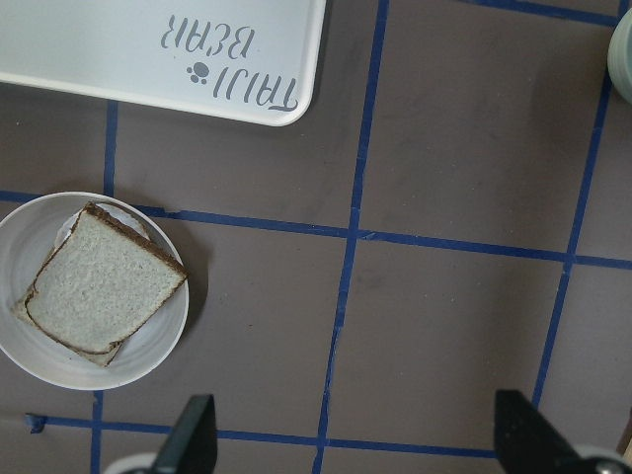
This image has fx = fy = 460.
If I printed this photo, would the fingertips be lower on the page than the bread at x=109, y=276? yes
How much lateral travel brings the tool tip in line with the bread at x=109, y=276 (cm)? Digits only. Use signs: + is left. 20.5
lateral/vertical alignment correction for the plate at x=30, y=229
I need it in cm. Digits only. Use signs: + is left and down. (29.0, -3.3)
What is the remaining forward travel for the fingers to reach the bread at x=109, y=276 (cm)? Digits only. 26.3
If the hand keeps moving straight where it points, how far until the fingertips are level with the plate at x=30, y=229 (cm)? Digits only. 28.6
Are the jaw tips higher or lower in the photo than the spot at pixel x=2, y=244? lower
